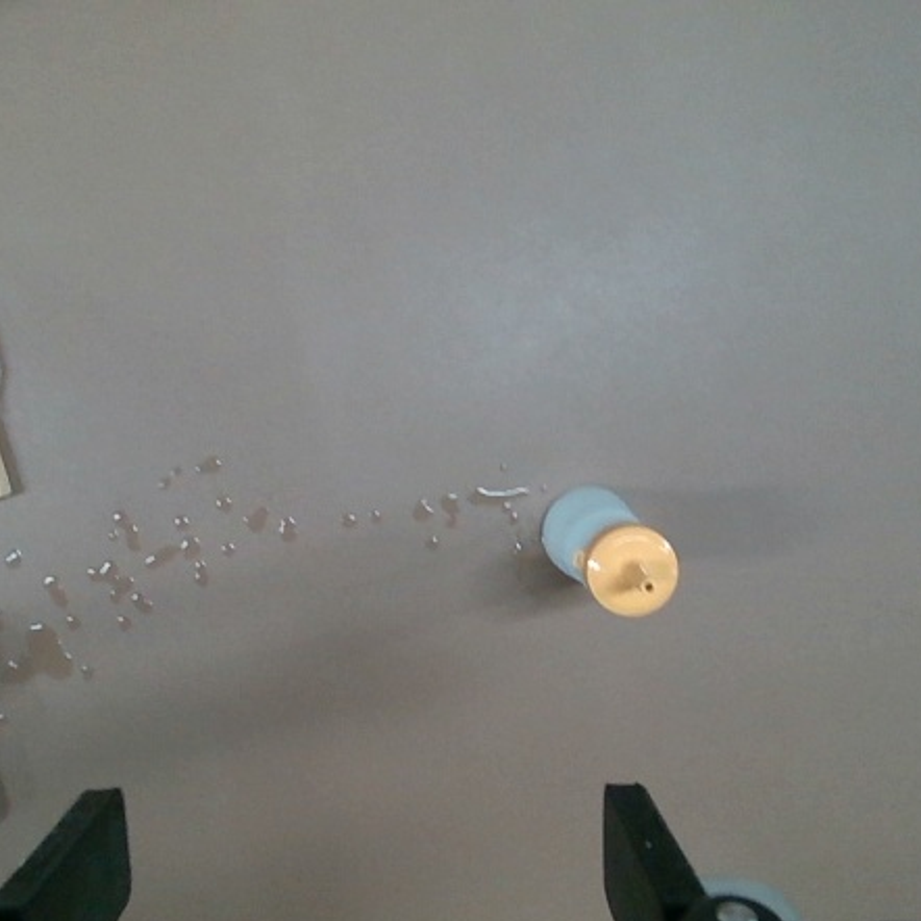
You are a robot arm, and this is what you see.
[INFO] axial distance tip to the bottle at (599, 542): 309 millimetres.
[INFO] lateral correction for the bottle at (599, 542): Right.
